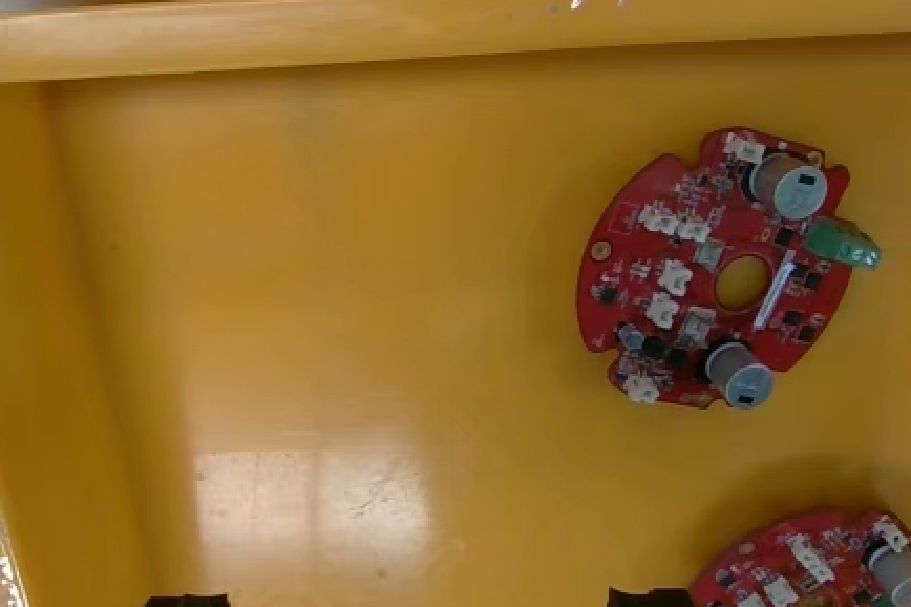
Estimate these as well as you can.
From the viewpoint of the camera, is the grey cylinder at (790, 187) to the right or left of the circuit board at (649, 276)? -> Right
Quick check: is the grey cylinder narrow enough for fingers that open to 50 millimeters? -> Yes
